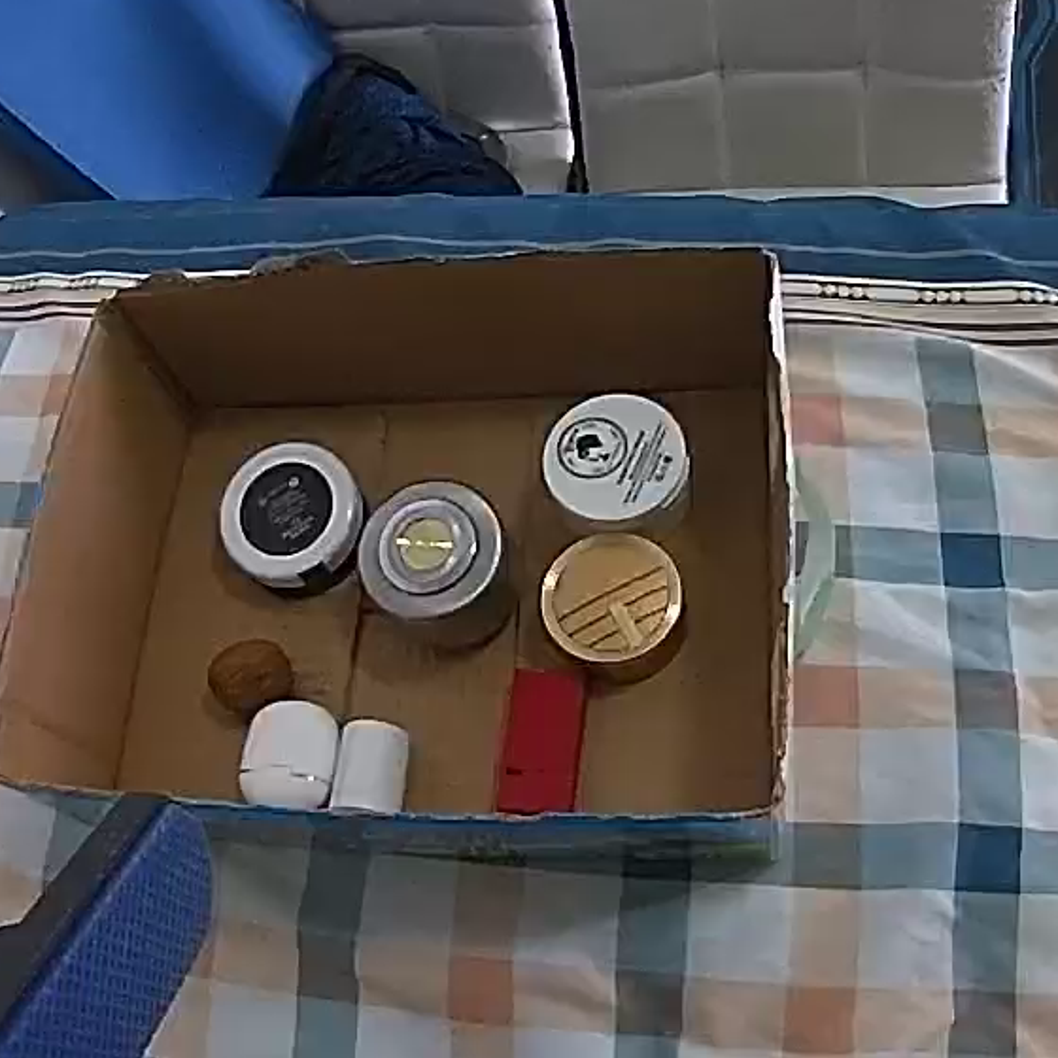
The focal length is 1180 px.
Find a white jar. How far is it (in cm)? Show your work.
Location: (614, 458)
Endpoints: (541, 461), (690, 461)
Size in pixels = 690 - 541 = 149 px
True size: about 6.8 cm
Depth = focal length * true size / size in pixels = 1180 * 6.8 / 149 = 53.9 cm
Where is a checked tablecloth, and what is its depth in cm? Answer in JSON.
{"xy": [885, 983], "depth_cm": 43.5}
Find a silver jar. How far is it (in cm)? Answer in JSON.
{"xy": [429, 554], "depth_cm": 50.8}
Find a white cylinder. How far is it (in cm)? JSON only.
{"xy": [373, 762], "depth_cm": 48.7}
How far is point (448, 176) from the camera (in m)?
1.07
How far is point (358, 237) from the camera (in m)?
0.67
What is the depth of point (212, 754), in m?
0.52
